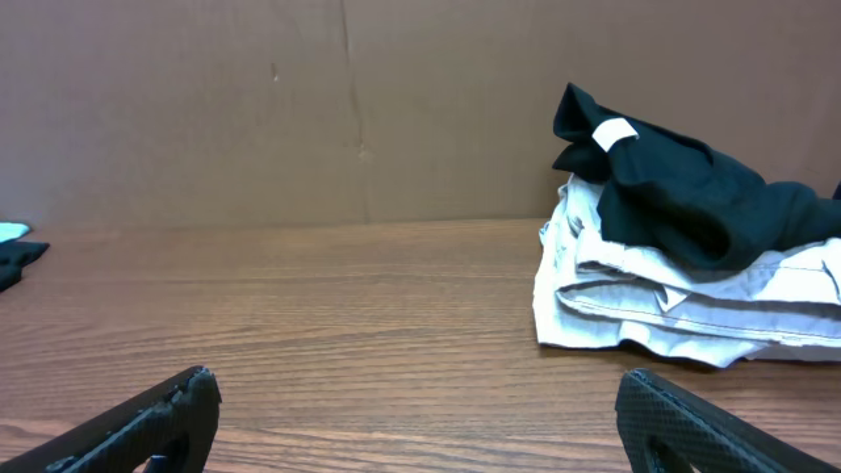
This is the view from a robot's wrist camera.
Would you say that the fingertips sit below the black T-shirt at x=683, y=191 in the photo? Yes.
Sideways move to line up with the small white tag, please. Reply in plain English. Measured left/right from the fingertips, the small white tag sits 165 mm right.
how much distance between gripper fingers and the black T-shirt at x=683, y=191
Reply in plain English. From the fingertips, the distance to the black T-shirt comes to 289 mm.
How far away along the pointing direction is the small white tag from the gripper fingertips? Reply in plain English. Looking down the gripper's axis, the fingertips are behind the small white tag by 296 mm.
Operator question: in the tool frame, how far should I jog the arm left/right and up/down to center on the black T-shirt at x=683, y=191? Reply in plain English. Aligning the claw with the black T-shirt at x=683, y=191 in the tool frame takes 189 mm right and 26 mm down.
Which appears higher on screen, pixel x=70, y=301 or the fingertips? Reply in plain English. Pixel x=70, y=301 is higher in the photo.
